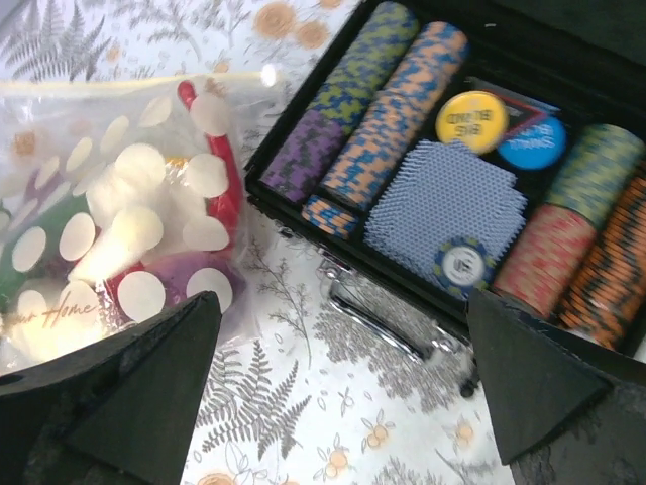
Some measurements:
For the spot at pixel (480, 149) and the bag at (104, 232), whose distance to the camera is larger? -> spot at pixel (480, 149)
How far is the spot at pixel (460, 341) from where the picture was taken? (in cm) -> 28.3
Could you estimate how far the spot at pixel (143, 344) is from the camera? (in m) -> 0.099
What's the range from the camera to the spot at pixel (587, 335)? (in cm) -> 26.4
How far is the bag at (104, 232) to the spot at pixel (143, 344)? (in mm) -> 194
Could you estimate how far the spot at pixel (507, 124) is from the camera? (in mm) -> 325
